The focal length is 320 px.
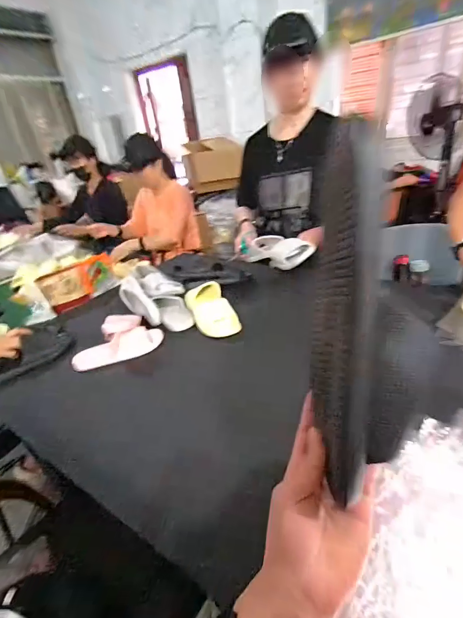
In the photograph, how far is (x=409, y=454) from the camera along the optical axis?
0.460 metres

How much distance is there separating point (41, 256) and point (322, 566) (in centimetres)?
204.3

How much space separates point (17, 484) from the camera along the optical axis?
4.019 ft

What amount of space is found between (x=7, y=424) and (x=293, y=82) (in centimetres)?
142.2

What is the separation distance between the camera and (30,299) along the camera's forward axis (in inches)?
59.93

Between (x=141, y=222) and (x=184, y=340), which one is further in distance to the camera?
(x=141, y=222)

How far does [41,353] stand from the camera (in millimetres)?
951

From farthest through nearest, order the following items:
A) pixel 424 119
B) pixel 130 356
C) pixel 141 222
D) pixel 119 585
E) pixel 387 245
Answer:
pixel 424 119, pixel 141 222, pixel 387 245, pixel 130 356, pixel 119 585

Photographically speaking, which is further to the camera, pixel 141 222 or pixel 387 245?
pixel 141 222

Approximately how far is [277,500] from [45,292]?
1.187 metres

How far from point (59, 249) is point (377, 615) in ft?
6.718

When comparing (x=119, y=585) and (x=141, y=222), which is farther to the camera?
(x=141, y=222)

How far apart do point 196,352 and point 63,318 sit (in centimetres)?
57.4

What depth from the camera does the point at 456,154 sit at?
2.270 m

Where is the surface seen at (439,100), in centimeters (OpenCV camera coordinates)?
(139.2, -138.1, 219.2)

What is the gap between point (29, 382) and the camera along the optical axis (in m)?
1.096

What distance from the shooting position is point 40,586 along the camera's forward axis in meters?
0.620

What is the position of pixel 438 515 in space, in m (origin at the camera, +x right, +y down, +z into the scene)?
(0.261, 0.261, 0.378)

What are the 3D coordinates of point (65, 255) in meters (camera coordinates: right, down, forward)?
(-0.933, -0.293, 1.870)

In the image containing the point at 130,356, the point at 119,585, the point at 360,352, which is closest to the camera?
the point at 360,352

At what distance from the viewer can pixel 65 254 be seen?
6.178ft

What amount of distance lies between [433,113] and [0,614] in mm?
3100

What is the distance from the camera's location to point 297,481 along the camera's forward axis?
235mm
